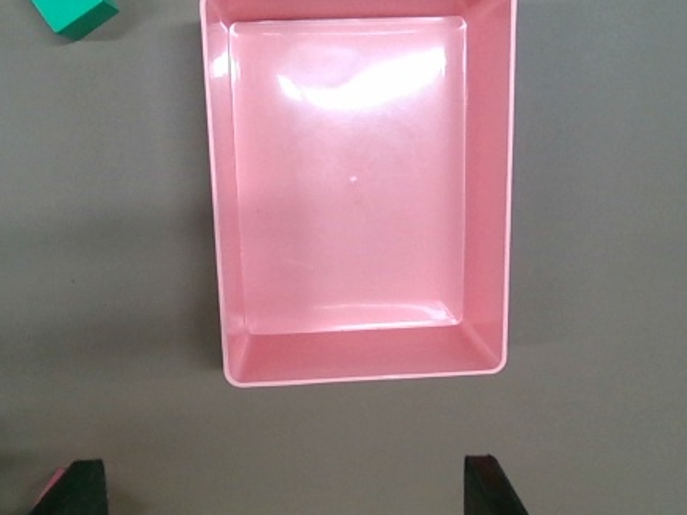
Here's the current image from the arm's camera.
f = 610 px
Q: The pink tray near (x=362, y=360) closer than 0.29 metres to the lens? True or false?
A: false
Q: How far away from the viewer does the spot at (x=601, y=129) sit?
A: ~0.587 metres
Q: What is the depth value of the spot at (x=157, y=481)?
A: ~0.634 metres
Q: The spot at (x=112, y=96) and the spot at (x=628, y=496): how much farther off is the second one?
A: ~0.138 metres
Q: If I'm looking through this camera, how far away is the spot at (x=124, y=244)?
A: ~0.576 metres
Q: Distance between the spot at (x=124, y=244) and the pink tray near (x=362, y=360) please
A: ~0.251 metres
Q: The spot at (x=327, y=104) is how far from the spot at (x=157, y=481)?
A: ~0.424 metres
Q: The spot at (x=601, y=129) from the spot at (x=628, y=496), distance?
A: ~0.406 metres
